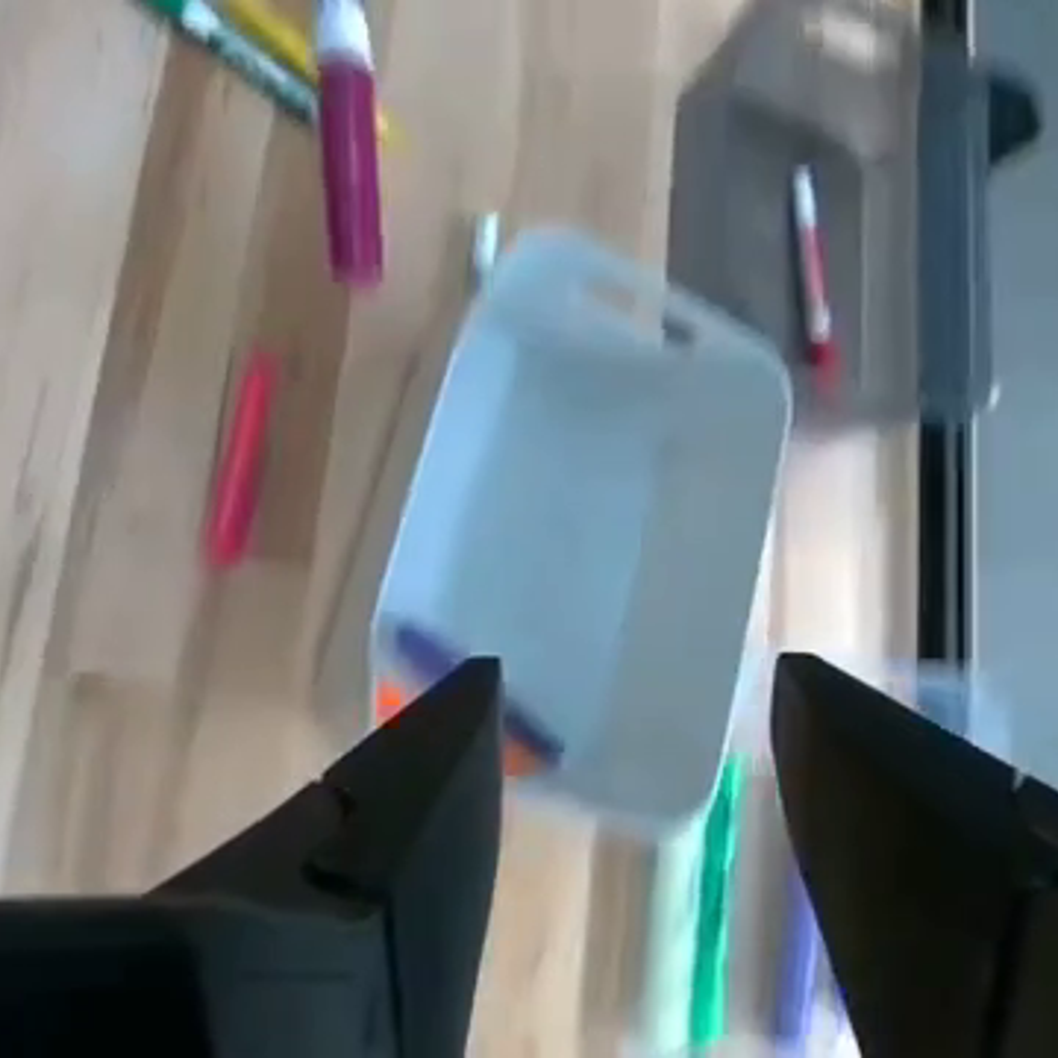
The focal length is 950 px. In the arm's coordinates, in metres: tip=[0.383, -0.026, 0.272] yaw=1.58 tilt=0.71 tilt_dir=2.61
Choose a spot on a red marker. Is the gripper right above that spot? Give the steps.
Red marker: at (242, 430)
Going straight down, the gripper lands at: (287, 734)
Offset right in the image ≈ -0.027 m
Offset up in the image ≈ 0.114 m
Image right, in the arm's axes = (cos(yaw), sin(yaw)) = (cos(1.58), sin(1.58)) = (-0.009, 1.000)
Image up, in the arm's axes = (-sin(yaw), cos(yaw)) = (-1.000, -0.009)
Move = offset right * image right + offset up * image up = -0.027 * (-0.009, 1.000) + 0.114 * (-1.000, -0.009) = (-0.114, -0.028) m
Goal = tip + move = (0.383, -0.026) + (-0.114, -0.028) = (0.269, -0.054) m
Distance to move = sqrt((-0.114)^2 + (-0.028)^2) = 0.117 m
Lined up (within 0.02 m)? 0.117 >= 0.02, so no
